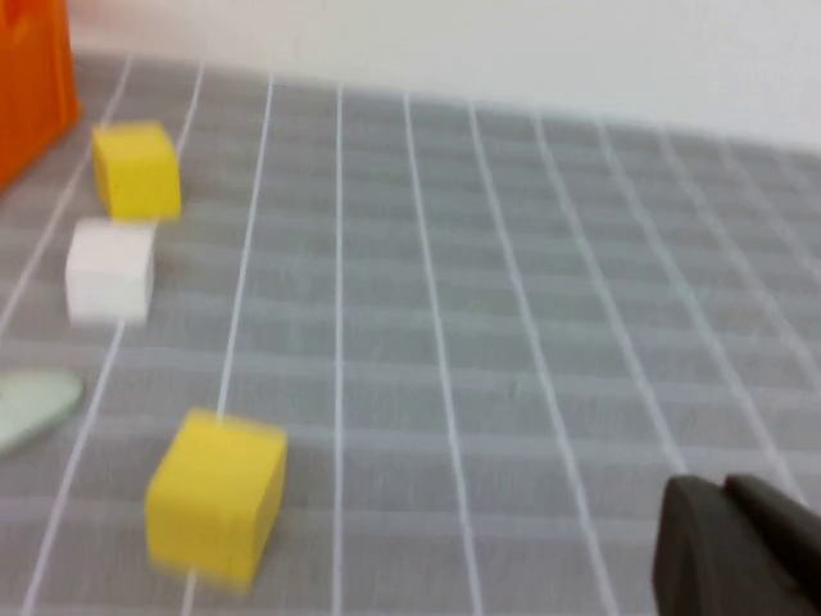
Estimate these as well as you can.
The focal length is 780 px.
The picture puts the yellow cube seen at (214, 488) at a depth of 0.248 m.
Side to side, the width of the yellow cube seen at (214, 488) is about 0.045 m.
